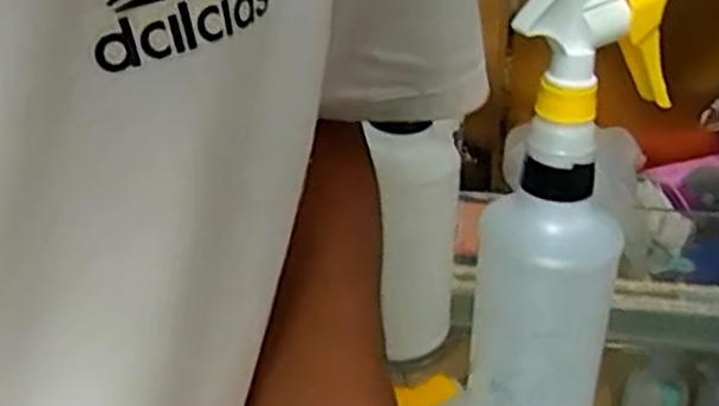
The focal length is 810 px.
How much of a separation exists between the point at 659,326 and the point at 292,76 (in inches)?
20.78

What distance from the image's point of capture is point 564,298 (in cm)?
43.9

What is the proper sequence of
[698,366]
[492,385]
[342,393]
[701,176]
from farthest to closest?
1. [701,176]
2. [698,366]
3. [492,385]
4. [342,393]

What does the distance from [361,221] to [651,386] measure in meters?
1.367

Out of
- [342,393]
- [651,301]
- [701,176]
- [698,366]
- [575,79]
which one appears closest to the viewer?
[342,393]

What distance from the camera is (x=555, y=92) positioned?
423 millimetres

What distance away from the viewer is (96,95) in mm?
194

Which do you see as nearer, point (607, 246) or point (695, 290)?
point (607, 246)

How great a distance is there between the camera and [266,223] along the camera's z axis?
0.256 m

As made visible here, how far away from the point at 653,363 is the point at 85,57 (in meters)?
1.533

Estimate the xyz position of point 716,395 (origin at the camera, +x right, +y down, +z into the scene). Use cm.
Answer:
(69.1, 37.4, 152.6)

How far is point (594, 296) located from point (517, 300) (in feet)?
0.141

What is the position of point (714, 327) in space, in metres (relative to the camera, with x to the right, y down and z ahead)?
(0.289, 0.101, 0.639)

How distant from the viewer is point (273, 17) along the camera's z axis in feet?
0.749

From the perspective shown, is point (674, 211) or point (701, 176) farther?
point (701, 176)

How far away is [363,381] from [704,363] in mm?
1399

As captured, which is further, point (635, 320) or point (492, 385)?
point (635, 320)

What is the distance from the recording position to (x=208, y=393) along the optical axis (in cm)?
25.0

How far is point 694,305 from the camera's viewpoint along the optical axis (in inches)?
26.09

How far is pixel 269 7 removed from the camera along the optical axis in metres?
0.227

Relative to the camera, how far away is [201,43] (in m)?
0.206

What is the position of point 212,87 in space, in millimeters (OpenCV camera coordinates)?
(-38, -31, 214)

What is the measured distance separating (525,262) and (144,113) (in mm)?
297
